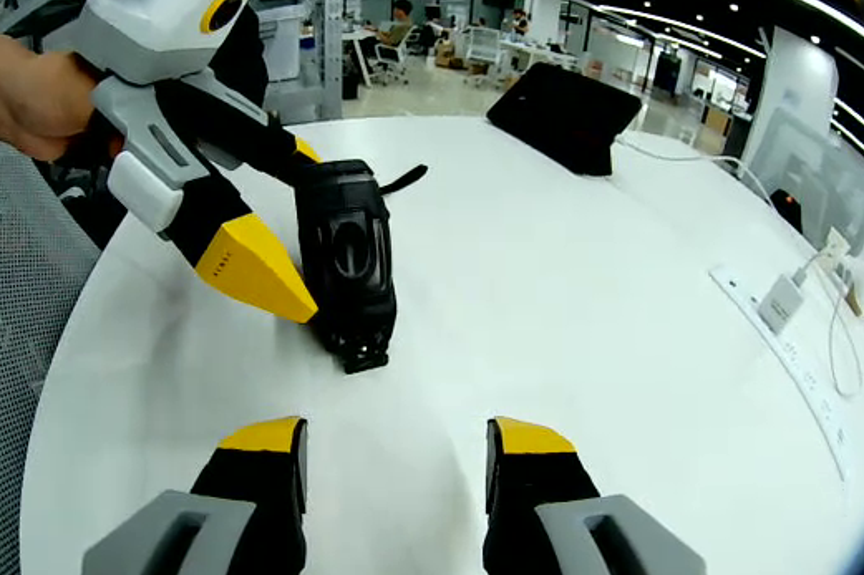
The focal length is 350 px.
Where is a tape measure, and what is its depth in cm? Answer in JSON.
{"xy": [352, 257], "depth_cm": 15.8}
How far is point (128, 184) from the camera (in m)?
0.090
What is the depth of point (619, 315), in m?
0.214
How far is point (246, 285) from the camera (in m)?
0.117
